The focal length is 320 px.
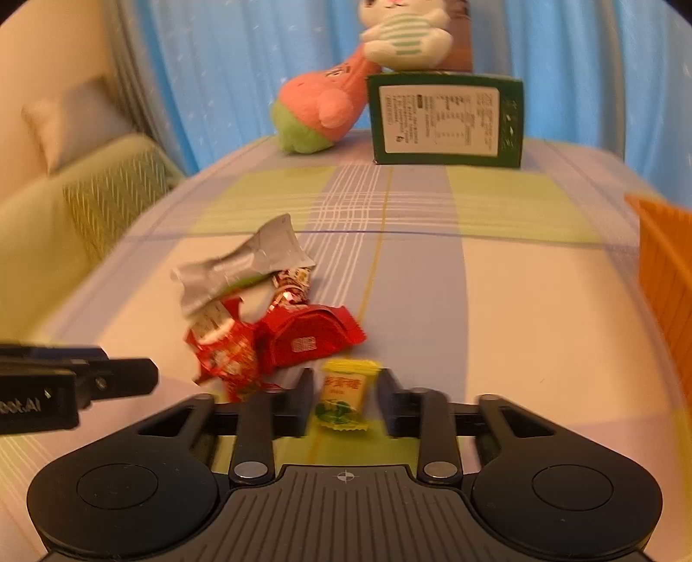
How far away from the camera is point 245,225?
1.089 feet

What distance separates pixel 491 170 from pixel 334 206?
21.8cm

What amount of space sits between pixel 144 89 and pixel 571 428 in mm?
1585

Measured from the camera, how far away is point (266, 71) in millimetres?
761

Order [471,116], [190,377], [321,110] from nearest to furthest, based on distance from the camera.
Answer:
1. [190,377]
2. [471,116]
3. [321,110]

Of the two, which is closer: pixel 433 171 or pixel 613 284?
pixel 613 284

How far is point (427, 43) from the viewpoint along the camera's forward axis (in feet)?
0.993

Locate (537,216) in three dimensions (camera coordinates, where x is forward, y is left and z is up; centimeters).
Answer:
(28.0, -19.6, 8.5)

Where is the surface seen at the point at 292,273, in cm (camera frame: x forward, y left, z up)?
(23.3, 3.8, 2.0)

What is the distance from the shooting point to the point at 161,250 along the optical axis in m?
0.325

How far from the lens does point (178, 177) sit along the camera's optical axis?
1.199 meters

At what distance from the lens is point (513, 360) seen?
0.561 ft

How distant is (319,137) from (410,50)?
7.75 inches

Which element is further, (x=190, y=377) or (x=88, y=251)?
(x=88, y=251)

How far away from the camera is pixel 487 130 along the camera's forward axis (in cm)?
34.6

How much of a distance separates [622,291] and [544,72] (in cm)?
62.2

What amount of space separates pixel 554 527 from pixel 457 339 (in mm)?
158

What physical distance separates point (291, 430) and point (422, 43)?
0.439 meters

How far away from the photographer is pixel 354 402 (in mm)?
150

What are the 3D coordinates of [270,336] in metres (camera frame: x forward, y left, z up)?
(0.176, 0.041, -0.020)

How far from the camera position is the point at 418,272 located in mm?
240

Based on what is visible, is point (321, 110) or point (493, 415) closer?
point (493, 415)

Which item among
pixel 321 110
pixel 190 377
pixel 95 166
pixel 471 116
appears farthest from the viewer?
pixel 95 166
